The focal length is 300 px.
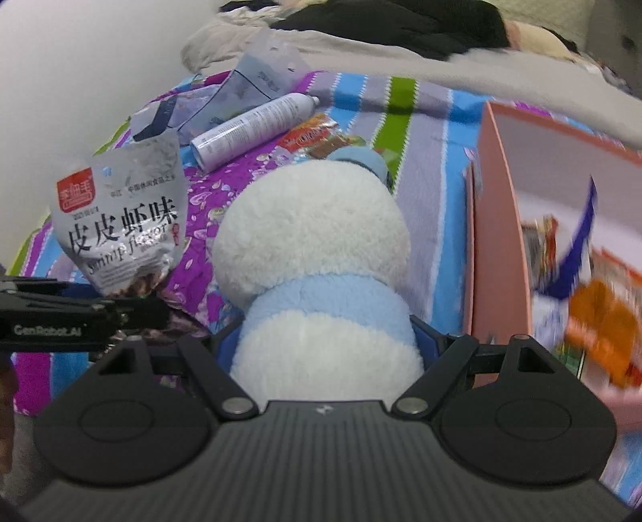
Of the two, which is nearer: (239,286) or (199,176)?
(239,286)

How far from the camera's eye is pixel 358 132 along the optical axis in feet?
1.421

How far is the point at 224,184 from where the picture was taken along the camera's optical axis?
374mm

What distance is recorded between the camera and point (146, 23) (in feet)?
2.931

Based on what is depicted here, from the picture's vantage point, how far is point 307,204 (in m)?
0.127

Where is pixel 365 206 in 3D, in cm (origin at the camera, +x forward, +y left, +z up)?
(13.3, -1.8, 1.9)

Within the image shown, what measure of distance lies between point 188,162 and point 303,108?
0.204 m

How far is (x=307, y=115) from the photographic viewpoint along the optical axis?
0.456m

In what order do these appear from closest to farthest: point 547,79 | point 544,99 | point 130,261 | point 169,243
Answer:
point 130,261
point 169,243
point 544,99
point 547,79

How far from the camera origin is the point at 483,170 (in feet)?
0.867

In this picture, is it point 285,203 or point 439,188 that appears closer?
point 285,203

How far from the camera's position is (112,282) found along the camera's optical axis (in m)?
0.153

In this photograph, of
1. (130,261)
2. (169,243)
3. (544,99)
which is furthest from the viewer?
(544,99)

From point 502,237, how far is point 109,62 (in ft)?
4.755

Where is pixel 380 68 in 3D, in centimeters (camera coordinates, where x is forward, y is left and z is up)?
(48.8, -10.4, 34.3)

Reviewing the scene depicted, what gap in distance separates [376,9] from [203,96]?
1.541ft

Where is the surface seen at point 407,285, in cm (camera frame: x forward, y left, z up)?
(26.6, -7.4, -3.4)

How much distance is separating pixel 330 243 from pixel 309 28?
721mm

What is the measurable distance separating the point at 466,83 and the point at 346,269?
1.675ft

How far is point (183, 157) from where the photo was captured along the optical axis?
40.9cm

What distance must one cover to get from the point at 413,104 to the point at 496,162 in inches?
11.20

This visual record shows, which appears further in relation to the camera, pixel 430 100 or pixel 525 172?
pixel 430 100

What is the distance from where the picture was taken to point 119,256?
154mm
